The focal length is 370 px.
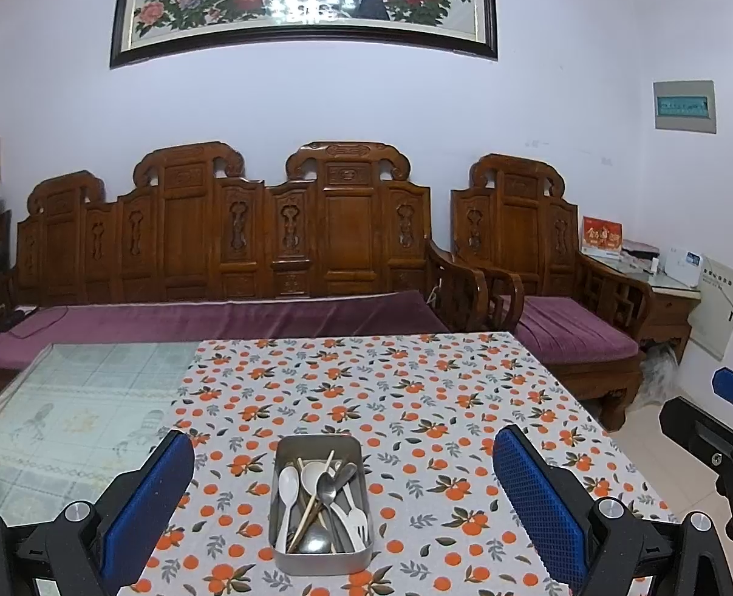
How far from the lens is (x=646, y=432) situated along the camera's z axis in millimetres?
1276

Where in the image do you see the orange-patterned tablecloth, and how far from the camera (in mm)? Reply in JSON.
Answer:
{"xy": [405, 399], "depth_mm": 713}

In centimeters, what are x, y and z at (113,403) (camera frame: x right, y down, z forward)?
(-52.3, 21.1, 62.3)

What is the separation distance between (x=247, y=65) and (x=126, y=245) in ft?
3.158

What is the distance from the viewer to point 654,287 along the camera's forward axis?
4.140 ft

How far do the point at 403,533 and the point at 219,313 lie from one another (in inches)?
44.64

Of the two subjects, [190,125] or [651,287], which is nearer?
[651,287]

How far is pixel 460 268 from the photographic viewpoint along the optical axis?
3.858 ft

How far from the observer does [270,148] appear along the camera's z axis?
1.477 meters

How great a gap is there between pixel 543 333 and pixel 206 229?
1.392m

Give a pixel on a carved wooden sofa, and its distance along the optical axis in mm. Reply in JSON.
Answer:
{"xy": [223, 253], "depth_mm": 1491}

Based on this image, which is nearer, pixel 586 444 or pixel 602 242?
pixel 586 444

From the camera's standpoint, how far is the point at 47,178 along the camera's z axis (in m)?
1.308

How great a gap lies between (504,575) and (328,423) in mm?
395

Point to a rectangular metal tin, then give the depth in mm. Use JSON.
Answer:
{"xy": [362, 520], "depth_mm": 414}

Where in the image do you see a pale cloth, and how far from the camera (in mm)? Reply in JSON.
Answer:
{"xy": [60, 417], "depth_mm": 551}

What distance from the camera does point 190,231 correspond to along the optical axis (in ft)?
4.802

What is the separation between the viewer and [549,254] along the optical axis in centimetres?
166.8

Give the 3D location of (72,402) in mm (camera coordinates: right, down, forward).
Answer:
(-637, 215, 602)

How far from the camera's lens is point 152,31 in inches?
46.56

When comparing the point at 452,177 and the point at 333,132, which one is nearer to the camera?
the point at 333,132
